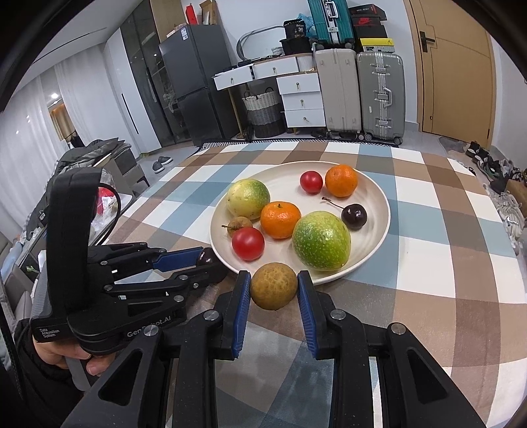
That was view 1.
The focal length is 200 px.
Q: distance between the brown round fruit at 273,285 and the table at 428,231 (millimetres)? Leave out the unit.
214

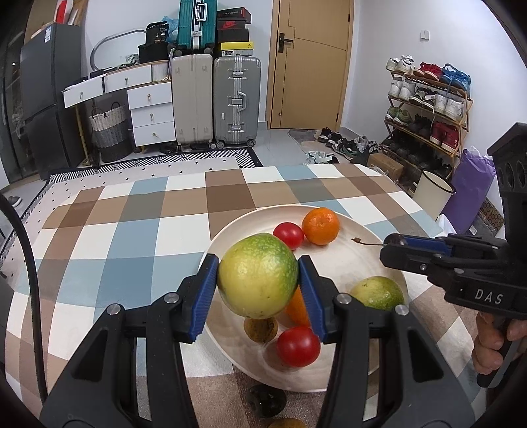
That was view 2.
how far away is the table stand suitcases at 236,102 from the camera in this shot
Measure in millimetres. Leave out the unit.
1763

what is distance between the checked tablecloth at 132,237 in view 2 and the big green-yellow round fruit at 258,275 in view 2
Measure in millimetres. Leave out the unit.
233

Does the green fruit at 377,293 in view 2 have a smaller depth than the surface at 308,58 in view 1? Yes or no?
Yes

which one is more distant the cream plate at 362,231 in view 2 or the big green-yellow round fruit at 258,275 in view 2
cream plate

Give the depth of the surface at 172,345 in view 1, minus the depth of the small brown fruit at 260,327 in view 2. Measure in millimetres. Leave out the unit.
-82

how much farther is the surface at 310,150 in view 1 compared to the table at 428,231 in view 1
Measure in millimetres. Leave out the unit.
220

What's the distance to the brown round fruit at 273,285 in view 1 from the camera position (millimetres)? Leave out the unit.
112

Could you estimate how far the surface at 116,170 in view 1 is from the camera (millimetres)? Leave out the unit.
1207

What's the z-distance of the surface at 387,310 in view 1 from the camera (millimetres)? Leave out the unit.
150

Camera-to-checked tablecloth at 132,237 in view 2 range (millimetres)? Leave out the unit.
250

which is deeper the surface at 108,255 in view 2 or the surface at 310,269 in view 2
surface at 108,255 in view 2

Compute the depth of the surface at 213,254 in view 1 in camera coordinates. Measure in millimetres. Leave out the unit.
214

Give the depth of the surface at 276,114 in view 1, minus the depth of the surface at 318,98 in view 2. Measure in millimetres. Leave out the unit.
-511

